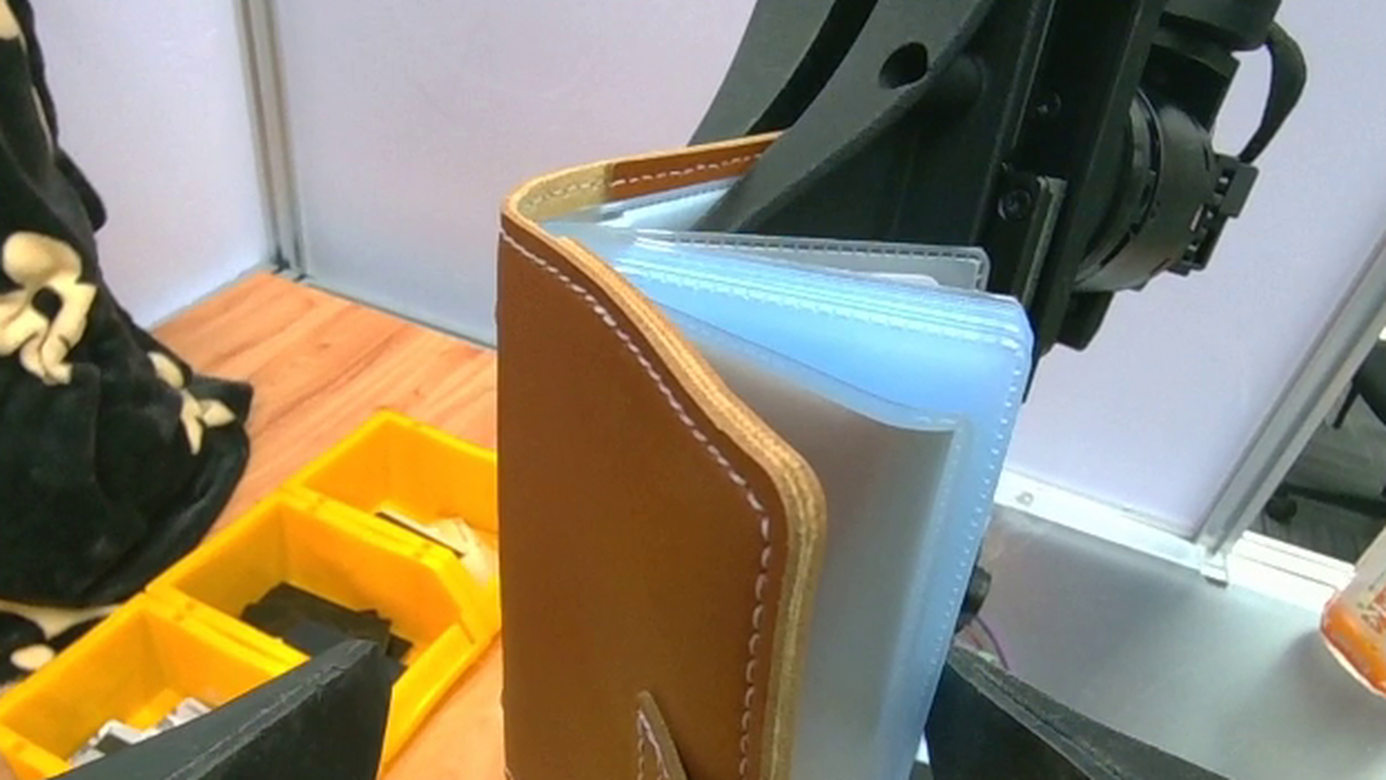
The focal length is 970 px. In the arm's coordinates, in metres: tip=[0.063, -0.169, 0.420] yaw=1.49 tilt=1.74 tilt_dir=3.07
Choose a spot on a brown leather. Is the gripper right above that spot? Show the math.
Brown leather: pixel (660, 498)
Going straight down, the gripper lands at: (643, 648)
Gap right in the image ≈ -0.002 m
Gap up in the image ≈ -0.021 m, ignoring height (the point only appears above the landing spot because of the viewpoint)
Image right, in the arm's axes = (cos(yaw), sin(yaw)) = (cos(1.49), sin(1.49)) = (0.081, 0.997)
Image up, in the arm's axes = (-sin(yaw), cos(yaw)) = (-0.997, 0.081)
Move = gap right * image right + gap up * image up = -0.002 * (0.081, 0.997) + (-0.021) * (-0.997, 0.081) = (0.021, -0.004) m
Goal = tip + move = (0.063, -0.169) + (0.021, -0.004) = (0.084, -0.173) m
Distance to move = sqrt(0.021^2 + (-0.004)^2) = 0.021 m
Lined up (within 0.02 m)? 0.021 >= 0.02, so no
